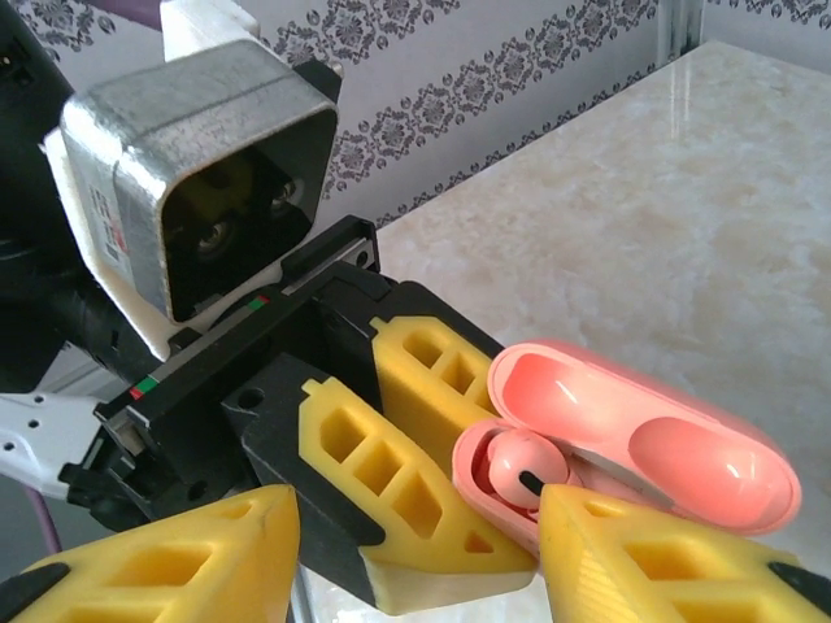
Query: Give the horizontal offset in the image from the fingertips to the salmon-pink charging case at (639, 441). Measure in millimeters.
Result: Should be 44 millimetres to the right.
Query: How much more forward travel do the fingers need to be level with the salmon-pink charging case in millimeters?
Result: 11 millimetres ahead.
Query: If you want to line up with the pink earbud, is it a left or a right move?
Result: My answer: right.
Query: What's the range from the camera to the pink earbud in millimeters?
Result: Depth: 101 millimetres.
